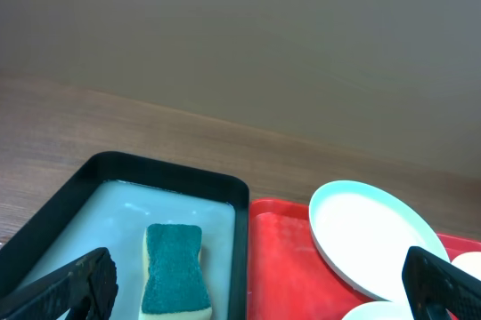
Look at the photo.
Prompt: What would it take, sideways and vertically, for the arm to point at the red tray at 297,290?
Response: 4.0 centimeters to the right; 17.8 centimeters down

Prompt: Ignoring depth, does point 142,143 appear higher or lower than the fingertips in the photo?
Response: higher

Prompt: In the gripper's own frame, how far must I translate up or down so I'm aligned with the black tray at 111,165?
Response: 8.8 centimeters down

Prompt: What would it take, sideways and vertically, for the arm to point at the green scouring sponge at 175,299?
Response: 6.6 centimeters to the left; 12.4 centimeters down

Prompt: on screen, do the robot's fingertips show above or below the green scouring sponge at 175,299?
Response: above

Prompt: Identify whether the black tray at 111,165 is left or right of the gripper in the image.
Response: left

